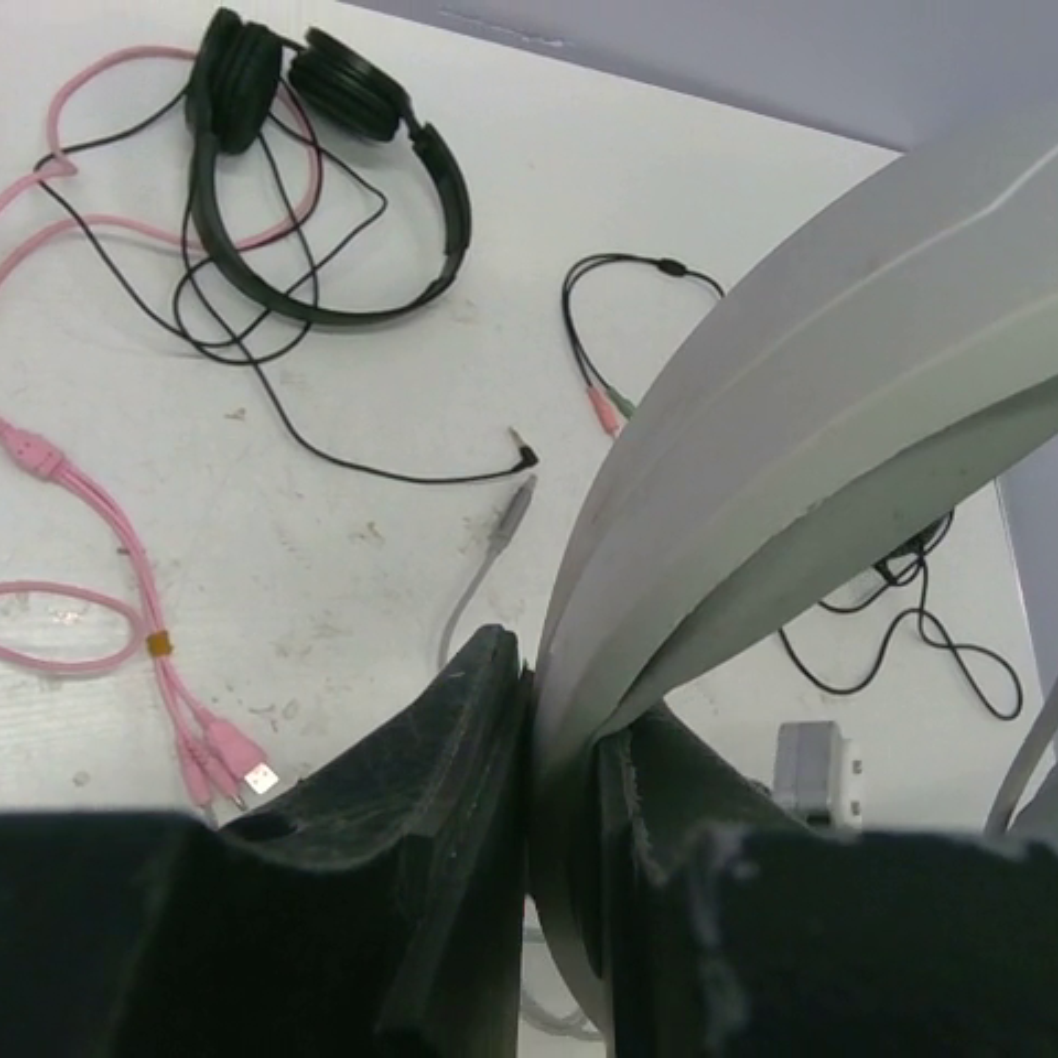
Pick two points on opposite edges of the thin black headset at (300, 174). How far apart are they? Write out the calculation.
Actual span ≈ 16.2 cm
Edges: (194, 151), (469, 211)
Apparent span = √((469 - 194)² + (211 - 151)²) = 281 px
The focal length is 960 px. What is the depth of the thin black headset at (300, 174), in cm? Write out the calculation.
Depth = focal length × actual span / apparent span = 960 × 16.2 / 281 = 55.3 cm
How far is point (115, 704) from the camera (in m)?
0.453
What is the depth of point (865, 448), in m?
0.076
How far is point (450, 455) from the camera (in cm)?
57.6
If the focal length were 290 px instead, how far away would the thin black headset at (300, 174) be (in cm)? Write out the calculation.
Depth = focal length × actual span / apparent span = 290 × 16.2 / 281 = 16.7 cm
